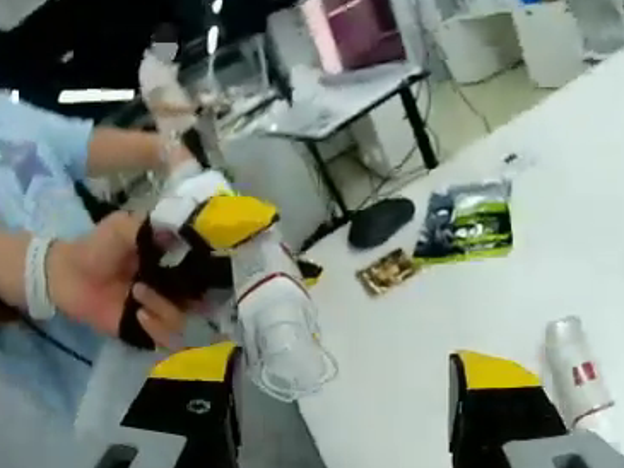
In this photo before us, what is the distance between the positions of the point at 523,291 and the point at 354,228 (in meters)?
0.243

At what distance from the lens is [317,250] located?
1.677 ft

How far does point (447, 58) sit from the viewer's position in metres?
3.072

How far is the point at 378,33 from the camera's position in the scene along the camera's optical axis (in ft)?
2.025

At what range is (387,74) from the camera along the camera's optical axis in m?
0.659

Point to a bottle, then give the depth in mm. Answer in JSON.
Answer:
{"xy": [573, 369], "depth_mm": 171}

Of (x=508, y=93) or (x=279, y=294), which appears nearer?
(x=279, y=294)

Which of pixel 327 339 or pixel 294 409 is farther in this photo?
pixel 327 339

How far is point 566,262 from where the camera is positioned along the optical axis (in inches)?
10.73

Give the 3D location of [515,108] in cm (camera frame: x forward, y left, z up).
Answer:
(224.0, -149.0, 89.4)

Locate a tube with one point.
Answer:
(272, 325)

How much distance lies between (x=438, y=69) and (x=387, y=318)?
4.049 m

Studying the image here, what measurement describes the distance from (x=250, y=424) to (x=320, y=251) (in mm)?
262

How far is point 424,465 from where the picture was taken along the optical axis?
20.1 cm

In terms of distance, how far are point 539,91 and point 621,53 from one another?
209.3cm

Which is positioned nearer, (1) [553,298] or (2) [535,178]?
(1) [553,298]

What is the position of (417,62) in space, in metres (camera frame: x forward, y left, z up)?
(0.595, -0.194, 0.316)

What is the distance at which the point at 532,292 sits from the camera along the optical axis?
270mm

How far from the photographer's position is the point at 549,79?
2146 millimetres
